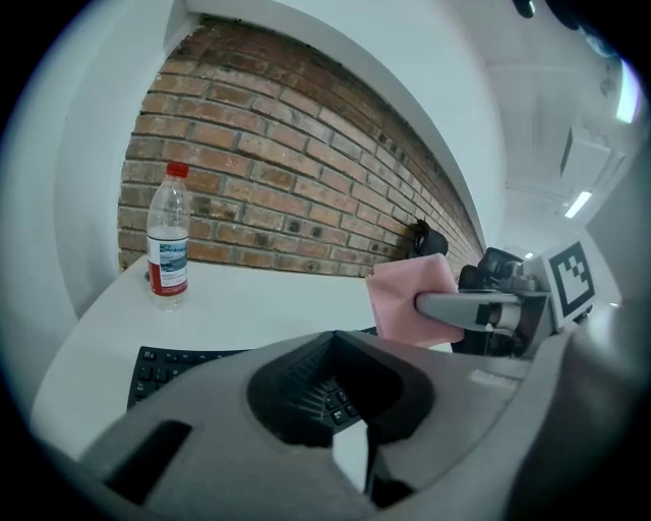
- estimated depth of the spot at (192,319): 7.6in.
- the spot at (242,140) camera range: 11.6in.
- camera depth of the spot at (260,316): 10.5in.
- the spot at (461,232) range from camera: 47.1in.
- closer one (the spot at (347,194), the spot at (414,180)): The spot at (347,194).
- the spot at (398,133) distance from viewpoint: 19.4in.
- direct distance the spot at (398,133)–the spot at (461,232): 48.5in.
